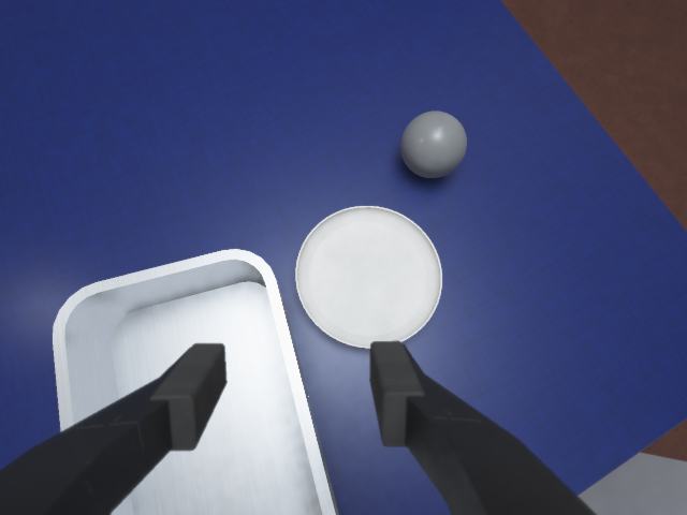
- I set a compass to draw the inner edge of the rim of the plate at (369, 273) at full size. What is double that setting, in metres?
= 0.139
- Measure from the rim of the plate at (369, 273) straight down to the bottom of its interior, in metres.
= 0.012
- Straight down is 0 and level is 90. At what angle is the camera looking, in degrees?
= 18
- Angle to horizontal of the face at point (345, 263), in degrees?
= 0
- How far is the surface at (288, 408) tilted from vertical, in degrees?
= 90
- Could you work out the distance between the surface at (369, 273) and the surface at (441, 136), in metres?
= 0.148
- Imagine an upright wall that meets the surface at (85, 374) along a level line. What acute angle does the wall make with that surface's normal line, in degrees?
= 90
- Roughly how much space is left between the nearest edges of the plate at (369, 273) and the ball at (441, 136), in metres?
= 0.046
